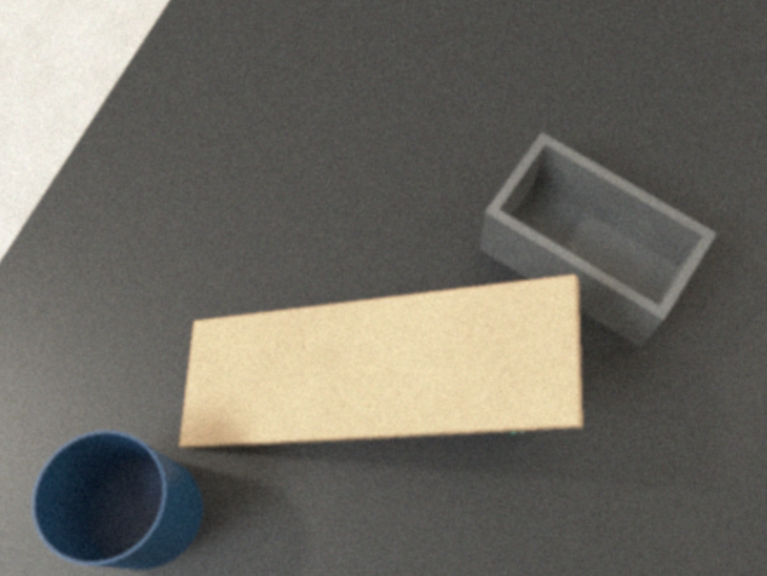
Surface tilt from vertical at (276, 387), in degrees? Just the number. 66
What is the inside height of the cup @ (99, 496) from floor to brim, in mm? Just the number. 73
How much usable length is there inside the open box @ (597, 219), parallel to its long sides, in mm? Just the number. 110
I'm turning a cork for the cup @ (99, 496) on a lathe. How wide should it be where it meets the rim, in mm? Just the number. 65
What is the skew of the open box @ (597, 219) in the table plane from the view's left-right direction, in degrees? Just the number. 35
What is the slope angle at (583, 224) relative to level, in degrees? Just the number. 1
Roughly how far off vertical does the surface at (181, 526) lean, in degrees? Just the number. 1
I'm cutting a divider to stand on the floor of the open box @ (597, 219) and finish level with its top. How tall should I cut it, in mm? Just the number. 50
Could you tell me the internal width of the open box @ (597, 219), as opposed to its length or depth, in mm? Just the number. 53
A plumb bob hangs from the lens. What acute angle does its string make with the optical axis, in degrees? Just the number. 21
